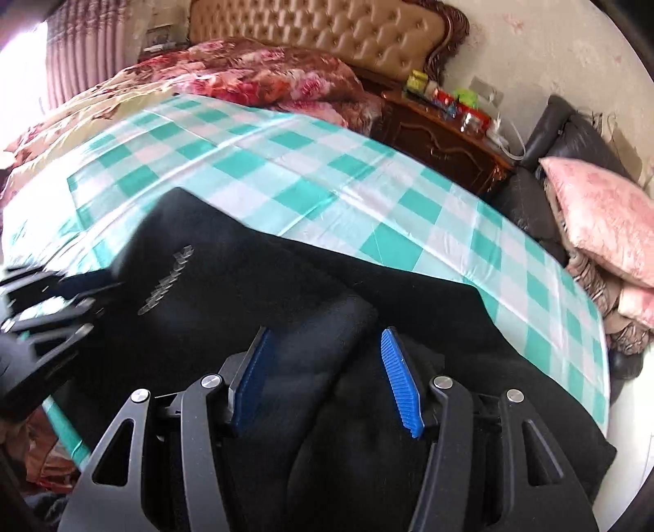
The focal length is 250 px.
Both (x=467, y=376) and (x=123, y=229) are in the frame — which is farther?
(x=123, y=229)

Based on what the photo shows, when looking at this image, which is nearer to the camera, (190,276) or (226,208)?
(190,276)

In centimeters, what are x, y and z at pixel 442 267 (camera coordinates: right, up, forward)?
(12.8, 0.5, 26.6)

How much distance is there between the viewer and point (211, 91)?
559 mm

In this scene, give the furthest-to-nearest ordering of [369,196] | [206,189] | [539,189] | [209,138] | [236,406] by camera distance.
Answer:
[539,189] → [209,138] → [369,196] → [206,189] → [236,406]

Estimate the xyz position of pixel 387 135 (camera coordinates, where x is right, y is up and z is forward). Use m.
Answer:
(0.237, 0.552, 0.901)

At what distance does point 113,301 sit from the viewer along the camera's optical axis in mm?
142

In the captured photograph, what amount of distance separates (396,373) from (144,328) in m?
0.172

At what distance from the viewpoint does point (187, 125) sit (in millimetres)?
380

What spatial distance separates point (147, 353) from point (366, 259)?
212mm

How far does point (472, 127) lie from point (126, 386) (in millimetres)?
1204

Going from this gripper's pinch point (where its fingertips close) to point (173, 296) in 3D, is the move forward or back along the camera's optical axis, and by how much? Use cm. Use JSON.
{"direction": "forward", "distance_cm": 3.7}

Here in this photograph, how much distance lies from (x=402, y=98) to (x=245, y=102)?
0.597 meters

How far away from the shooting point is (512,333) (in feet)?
0.755

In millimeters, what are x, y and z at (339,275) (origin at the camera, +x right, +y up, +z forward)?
(9, -3, 200)

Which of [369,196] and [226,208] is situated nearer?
[226,208]

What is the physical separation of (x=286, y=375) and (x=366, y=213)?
0.204m

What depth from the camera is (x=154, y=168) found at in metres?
0.289

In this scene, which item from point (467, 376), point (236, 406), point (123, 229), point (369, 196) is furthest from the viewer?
point (369, 196)

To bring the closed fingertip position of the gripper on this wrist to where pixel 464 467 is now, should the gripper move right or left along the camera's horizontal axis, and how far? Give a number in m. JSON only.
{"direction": "right", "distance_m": 0.031}

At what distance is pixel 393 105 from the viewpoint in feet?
2.600

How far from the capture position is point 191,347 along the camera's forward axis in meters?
0.151

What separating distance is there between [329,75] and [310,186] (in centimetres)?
86.1

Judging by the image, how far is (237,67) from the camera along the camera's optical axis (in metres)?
0.806

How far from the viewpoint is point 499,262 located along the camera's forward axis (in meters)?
0.297

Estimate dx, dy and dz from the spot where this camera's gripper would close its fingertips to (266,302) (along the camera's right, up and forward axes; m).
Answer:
(-0.047, 0.014, 0.052)

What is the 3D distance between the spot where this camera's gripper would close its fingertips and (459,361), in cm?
12.0
